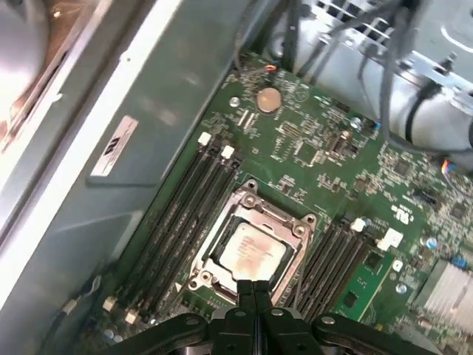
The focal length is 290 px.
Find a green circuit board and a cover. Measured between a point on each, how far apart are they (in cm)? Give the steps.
Green circuit board: at (310, 148), depth: about 24.0 cm
Cover: at (275, 213), depth: about 23.4 cm
Difference in the image plane: about 6.0 cm
Depth difference = 24.0 - 23.4 = 0.6 cm
Distance = sqrt(difference in the image plane^2 + depth difference^2) = sqrt(6.0^2 + 0.6^2) = 6.0 cm
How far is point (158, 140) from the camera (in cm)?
18.2
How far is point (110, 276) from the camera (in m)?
0.24
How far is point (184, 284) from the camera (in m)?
0.24
